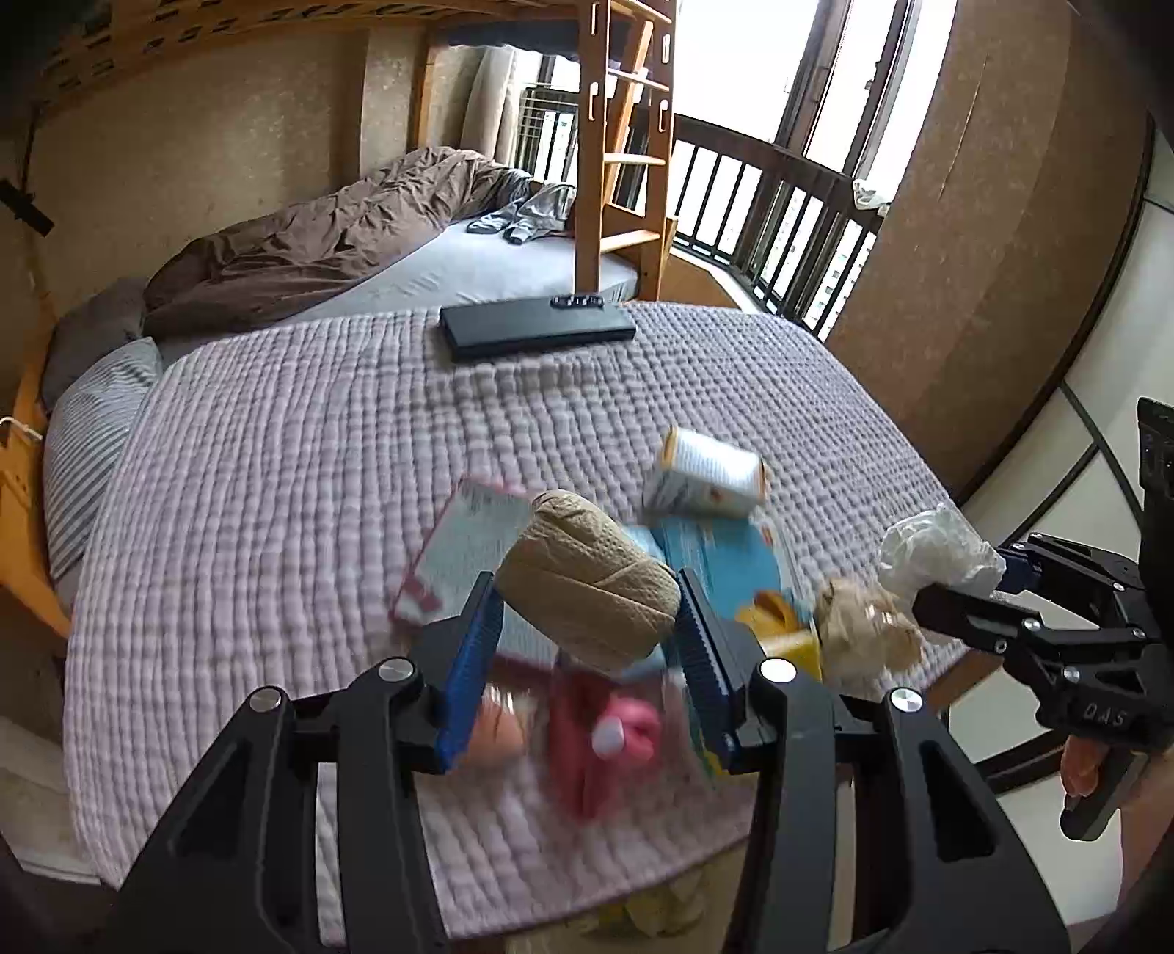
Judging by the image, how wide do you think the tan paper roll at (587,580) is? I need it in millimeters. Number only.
41
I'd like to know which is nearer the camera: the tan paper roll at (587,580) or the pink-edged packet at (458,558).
tan paper roll
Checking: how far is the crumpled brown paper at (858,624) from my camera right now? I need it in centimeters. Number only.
19
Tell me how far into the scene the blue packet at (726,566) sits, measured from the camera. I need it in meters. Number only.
0.22
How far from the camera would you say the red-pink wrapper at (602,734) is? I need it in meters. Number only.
0.15
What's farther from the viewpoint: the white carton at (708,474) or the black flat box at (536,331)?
black flat box
